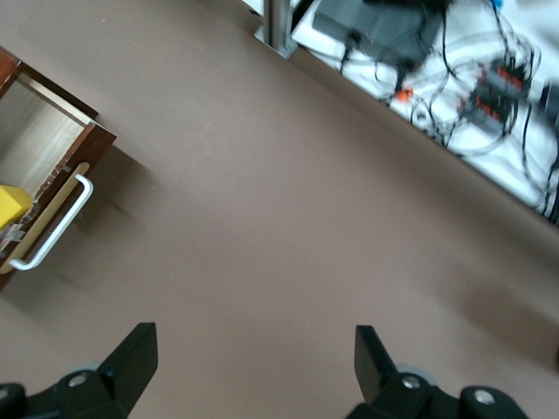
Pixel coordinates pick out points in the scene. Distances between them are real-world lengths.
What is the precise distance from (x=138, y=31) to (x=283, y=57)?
0.30m

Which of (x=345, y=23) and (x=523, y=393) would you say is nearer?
(x=345, y=23)

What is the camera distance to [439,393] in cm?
10.6

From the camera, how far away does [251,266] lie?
26.07 inches

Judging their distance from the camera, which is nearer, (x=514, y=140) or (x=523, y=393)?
(x=514, y=140)

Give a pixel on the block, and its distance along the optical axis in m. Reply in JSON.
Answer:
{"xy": [11, 205], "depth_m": 0.460}

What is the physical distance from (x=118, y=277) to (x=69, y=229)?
5.23 inches

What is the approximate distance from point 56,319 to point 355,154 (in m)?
0.66

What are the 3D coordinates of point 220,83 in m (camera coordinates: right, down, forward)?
(-0.123, -0.257, 0.678)

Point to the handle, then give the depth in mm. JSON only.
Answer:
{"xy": [57, 227], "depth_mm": 499}

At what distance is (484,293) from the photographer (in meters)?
0.68

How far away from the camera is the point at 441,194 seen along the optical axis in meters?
0.69

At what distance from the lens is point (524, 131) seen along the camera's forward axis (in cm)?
62.2

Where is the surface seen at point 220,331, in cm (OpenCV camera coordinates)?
(-11.8, 23.3, 65.2)

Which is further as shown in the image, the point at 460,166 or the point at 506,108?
the point at 460,166

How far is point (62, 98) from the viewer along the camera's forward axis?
1.754ft

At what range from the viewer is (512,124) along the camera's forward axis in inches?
24.52

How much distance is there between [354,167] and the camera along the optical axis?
684 mm

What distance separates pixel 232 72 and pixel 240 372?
0.59 m
